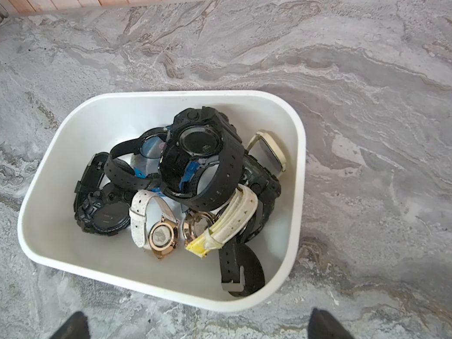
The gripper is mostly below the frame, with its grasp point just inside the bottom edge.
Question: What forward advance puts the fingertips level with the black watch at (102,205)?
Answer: Close to 15.7 centimetres.

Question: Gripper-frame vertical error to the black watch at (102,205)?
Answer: Shift 6.2 centimetres down.

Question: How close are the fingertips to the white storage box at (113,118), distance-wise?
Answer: Something like 27.0 centimetres.

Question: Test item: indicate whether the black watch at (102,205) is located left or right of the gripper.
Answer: Left, I think.

